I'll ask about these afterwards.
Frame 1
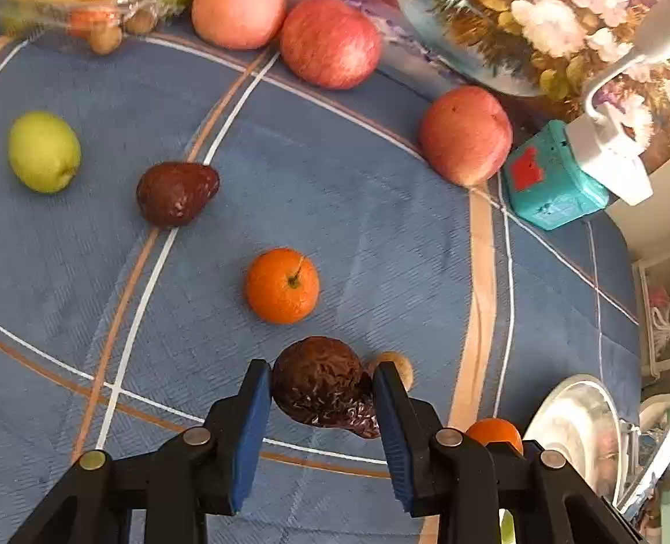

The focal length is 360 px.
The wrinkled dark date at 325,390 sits 5 in from the camera.
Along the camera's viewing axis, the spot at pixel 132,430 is 5 in out.
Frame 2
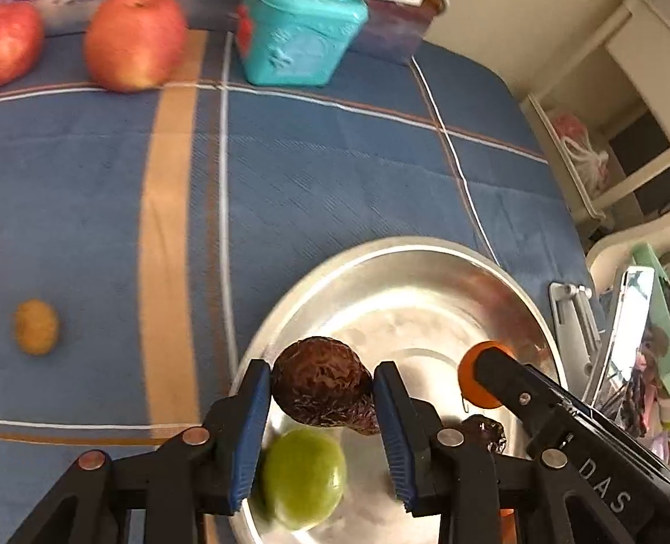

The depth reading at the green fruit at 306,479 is 5 in.
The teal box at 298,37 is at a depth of 8 in.
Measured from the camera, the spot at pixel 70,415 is 5 in away.
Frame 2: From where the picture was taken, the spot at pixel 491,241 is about 11 in away.
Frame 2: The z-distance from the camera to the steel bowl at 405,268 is 8 in.
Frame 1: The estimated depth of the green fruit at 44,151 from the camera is 5 in.
